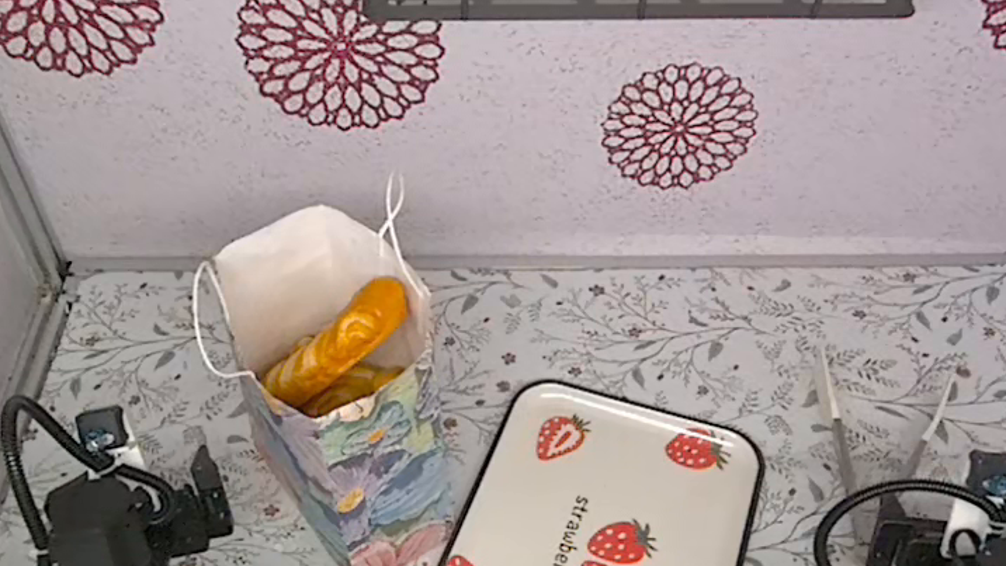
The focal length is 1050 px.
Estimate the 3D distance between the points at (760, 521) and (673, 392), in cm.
17.8
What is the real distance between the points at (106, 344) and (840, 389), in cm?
80.9
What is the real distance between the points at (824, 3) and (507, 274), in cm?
48.3
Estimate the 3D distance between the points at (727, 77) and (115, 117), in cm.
65.4
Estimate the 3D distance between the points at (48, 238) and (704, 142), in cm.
76.9
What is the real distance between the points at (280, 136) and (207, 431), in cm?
33.1
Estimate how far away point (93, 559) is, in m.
0.71
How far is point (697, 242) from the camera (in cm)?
128.0
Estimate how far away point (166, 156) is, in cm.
116.7
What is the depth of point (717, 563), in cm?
98.5
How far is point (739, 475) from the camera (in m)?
1.05
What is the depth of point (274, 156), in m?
1.17
